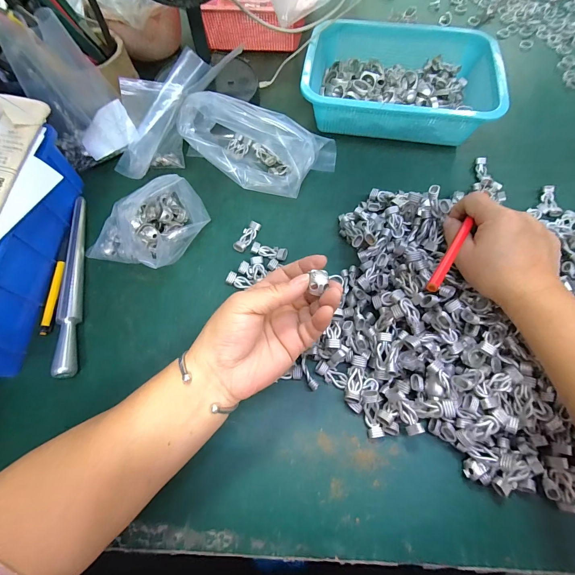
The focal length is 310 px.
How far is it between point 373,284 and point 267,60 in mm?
470

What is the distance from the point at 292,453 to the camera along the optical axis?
0.30 meters

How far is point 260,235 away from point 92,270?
216 millimetres

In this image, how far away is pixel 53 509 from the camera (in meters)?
0.20

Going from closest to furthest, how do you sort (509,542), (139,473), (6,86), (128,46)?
(139,473), (509,542), (6,86), (128,46)

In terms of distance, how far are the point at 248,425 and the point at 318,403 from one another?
0.07 m

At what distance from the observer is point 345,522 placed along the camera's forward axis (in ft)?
0.91

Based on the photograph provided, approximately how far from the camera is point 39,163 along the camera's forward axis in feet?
1.07

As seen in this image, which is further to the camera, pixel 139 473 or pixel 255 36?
pixel 255 36

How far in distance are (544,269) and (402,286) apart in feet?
0.38

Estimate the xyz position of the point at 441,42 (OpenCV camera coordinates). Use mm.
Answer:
(236, -374, 474)

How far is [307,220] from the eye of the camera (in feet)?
1.36

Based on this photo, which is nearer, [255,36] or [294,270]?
[294,270]

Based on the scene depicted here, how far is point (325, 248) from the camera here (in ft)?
1.30

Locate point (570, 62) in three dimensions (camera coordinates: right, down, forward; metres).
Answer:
(0.500, -0.397, 0.548)

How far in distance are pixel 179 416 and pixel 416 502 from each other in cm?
22.9

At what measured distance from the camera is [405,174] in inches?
18.04

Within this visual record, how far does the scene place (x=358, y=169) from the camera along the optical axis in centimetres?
45.4

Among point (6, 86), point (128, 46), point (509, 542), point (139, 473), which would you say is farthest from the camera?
point (128, 46)

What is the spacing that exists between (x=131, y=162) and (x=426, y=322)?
44.4 cm

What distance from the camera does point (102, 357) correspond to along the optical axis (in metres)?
0.35

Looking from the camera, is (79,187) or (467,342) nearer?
(467,342)

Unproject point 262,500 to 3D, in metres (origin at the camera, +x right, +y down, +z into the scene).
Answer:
(-0.023, 0.196, 0.286)
